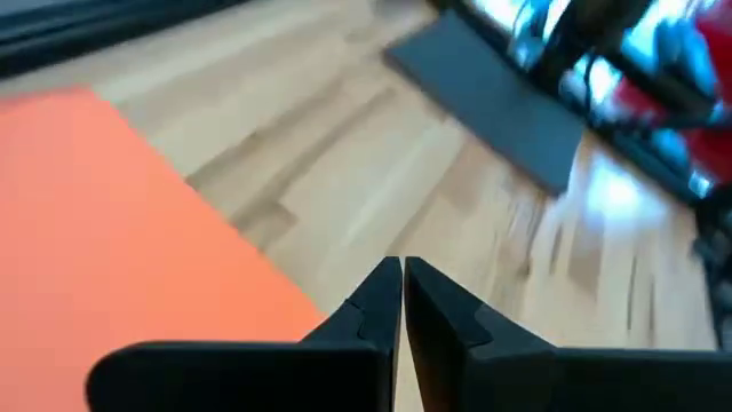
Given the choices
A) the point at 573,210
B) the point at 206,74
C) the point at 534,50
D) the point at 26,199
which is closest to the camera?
the point at 26,199

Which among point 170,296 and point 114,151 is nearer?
point 170,296

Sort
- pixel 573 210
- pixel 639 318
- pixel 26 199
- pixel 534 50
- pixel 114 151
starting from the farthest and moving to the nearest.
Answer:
pixel 534 50 → pixel 573 210 → pixel 639 318 → pixel 114 151 → pixel 26 199

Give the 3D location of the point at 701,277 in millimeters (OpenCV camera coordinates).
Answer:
(477, 97, 525)

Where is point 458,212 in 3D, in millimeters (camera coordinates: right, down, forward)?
(93, 3, 391)

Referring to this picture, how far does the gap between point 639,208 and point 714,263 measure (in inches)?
5.75

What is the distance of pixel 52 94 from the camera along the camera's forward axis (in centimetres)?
27.7

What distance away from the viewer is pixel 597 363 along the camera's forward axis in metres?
0.034

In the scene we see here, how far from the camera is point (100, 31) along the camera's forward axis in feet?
1.034

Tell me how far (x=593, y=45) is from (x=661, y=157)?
0.239m

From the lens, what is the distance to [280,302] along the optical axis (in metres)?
0.269

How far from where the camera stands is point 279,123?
0.354 meters

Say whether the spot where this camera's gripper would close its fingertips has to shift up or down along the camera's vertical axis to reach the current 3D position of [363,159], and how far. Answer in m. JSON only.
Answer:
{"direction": "up", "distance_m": 0.069}

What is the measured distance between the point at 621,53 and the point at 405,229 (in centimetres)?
74.2

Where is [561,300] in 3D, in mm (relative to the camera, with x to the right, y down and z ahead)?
(202, 95, 387)

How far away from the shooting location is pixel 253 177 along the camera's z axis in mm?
311

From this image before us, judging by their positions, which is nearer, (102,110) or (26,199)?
(26,199)

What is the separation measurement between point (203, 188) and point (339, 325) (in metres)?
0.261

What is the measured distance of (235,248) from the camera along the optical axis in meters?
0.275

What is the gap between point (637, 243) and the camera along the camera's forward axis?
1.650 feet

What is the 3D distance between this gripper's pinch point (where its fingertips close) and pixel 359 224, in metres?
0.223

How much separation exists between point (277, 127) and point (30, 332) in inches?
9.04

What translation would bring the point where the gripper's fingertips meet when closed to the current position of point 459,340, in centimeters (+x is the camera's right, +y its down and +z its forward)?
(0.5, 0.2, -4.9)

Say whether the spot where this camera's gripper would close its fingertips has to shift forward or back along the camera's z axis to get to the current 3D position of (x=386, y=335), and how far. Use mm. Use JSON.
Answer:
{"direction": "back", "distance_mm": 49}

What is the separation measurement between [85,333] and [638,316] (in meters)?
0.526

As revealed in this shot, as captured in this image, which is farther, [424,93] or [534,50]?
[534,50]

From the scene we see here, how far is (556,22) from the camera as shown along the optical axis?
58.4cm
